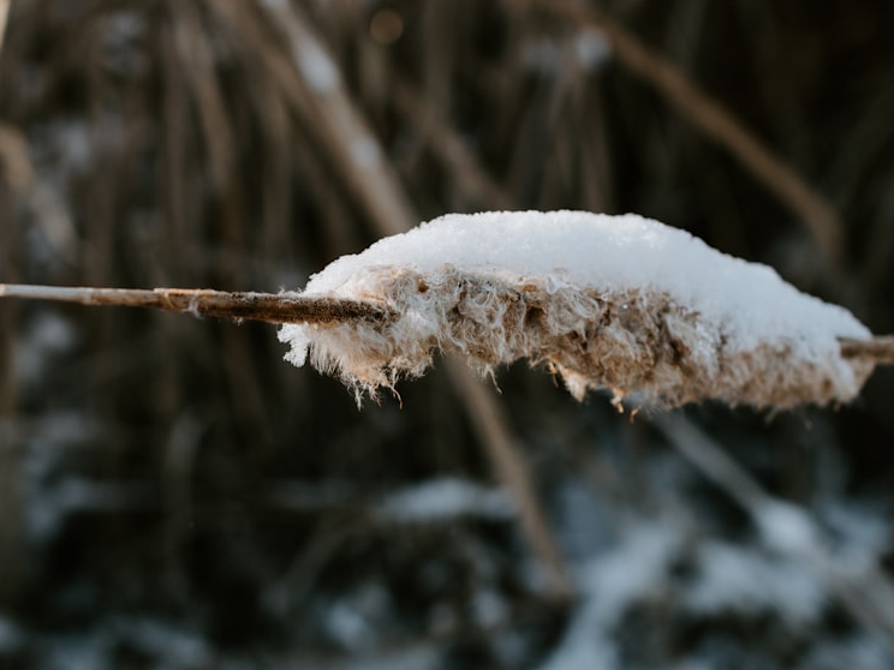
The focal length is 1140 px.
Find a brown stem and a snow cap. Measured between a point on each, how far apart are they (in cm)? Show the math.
Brown stem: at (210, 301), depth: about 27.5 cm
Snow cap: at (582, 312), depth: about 30.2 cm
Offset across the image: about 9.4 cm
Depth offset = 30.2 - 27.5 = 2.7 cm
Total distance = sqrt(offset across the image^2 + depth offset^2) = sqrt(9.4^2 + 2.7^2) = 9.8 cm
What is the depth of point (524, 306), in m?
0.300
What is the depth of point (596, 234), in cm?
32.4
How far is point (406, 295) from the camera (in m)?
0.292
